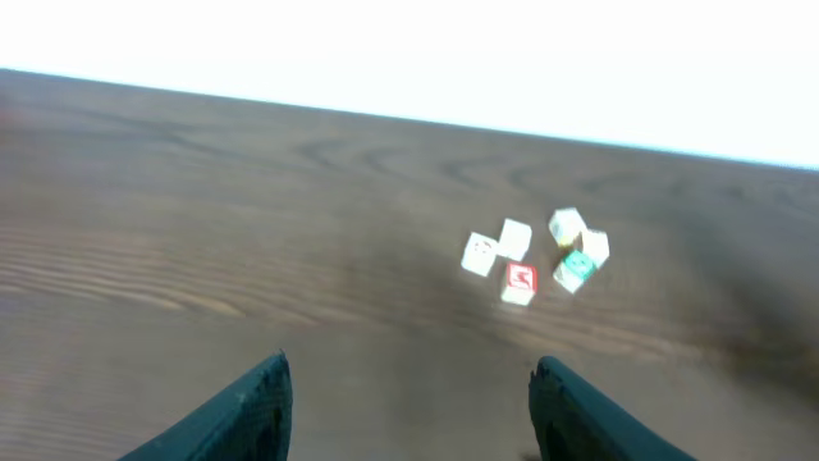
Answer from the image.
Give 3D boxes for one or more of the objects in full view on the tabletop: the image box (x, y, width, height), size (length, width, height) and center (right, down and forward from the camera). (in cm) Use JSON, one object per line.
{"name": "small white cube", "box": [500, 263, 37, 43], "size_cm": [3.5, 3.3, 3.1], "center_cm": [11.7, 6.1, 45.0]}
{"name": "small white cube", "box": [461, 233, 37, 44], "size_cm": [3.4, 3.3, 3.1], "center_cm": [7.8, 2.9, 47.0]}
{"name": "small white cube", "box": [553, 250, 43, 43], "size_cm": [3.2, 3.1, 3.1], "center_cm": [18.5, 4.8, 46.8]}
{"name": "small white cube", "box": [498, 219, 34, 42], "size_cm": [3.5, 3.4, 3.1], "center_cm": [12.1, 1.5, 48.7]}
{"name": "small white cube", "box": [549, 207, 37, 40], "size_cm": [3.9, 3.1, 3.0], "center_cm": [19.2, -0.1, 50.7]}

